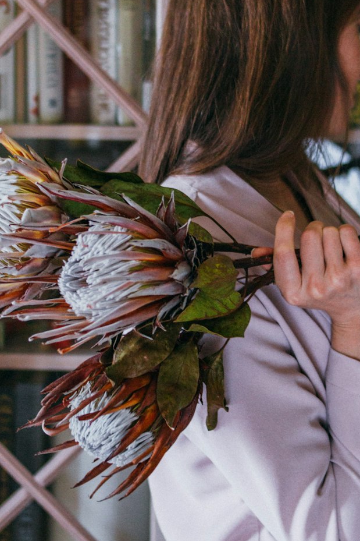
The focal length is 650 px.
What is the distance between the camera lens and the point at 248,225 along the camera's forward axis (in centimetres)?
58

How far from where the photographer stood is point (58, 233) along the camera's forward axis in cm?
41

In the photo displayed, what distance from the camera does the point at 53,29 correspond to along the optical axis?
941mm

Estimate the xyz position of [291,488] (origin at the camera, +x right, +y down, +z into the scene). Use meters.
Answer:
(0.09, 0.17, 0.52)

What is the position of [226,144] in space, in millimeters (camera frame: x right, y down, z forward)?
(43, -117, 596)

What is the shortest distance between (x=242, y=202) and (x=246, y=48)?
141 mm

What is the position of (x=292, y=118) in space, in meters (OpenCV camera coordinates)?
(0.11, -0.15, 0.61)

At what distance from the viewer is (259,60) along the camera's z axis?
1.90 ft

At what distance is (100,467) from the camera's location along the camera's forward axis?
0.44m

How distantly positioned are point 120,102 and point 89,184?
54 cm

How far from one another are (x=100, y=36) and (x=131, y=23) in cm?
5

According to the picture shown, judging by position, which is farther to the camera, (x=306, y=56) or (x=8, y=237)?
(x=306, y=56)

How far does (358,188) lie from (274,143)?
1.34 feet

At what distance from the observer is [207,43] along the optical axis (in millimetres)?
598

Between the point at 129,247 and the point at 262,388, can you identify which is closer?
the point at 129,247

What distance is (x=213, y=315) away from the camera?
0.41 metres

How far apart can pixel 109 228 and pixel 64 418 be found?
14 cm

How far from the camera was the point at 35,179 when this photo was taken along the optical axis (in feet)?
1.36

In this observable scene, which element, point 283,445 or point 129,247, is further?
point 283,445

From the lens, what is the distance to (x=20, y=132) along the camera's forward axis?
3.22 ft

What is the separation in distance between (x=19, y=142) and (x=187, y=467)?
1.92ft

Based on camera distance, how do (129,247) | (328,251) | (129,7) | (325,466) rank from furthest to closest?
1. (129,7)
2. (325,466)
3. (328,251)
4. (129,247)

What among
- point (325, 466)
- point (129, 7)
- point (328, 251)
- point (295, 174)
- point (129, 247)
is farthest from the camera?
point (129, 7)
